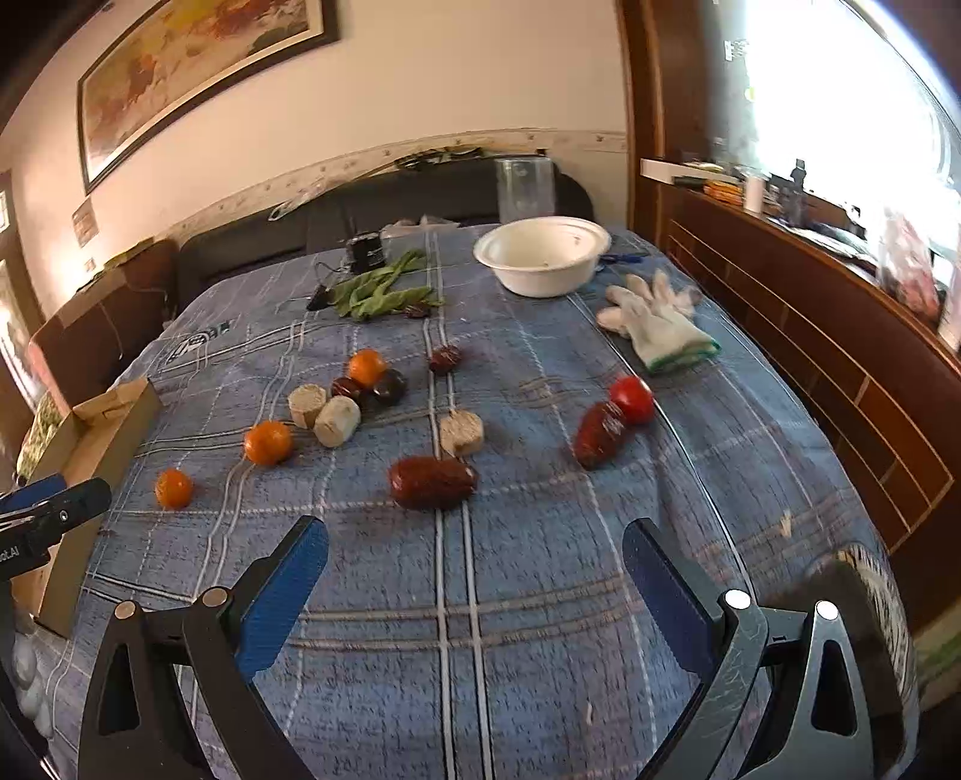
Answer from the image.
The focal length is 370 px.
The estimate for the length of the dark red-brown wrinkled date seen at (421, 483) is 4.6 centimeters.
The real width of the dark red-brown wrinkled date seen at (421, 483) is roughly 2.7 centimeters.
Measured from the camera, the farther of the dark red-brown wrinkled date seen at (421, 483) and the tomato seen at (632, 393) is the tomato.
